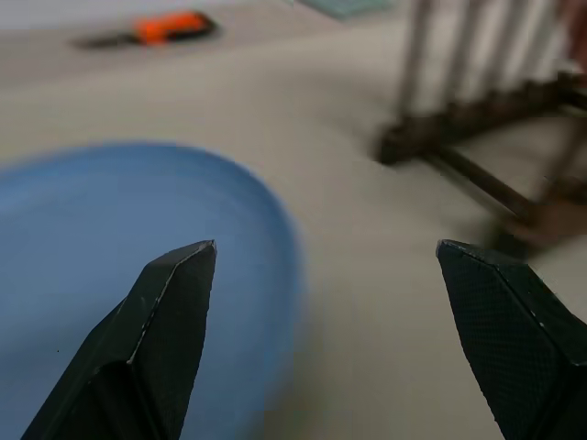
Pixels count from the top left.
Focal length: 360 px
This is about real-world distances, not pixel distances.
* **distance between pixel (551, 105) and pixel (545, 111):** 7mm
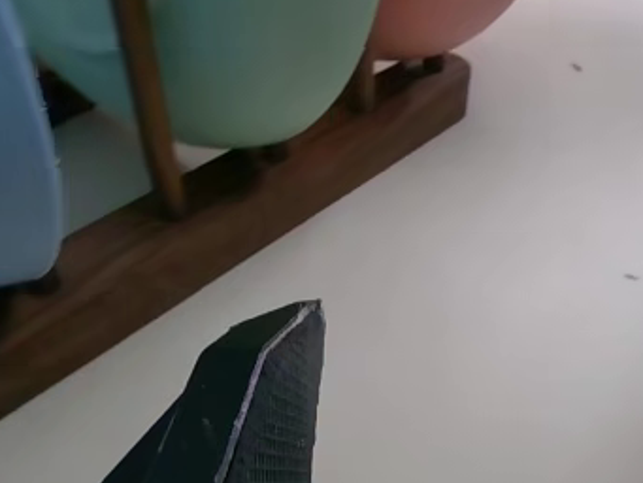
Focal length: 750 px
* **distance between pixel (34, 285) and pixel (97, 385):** 29mm
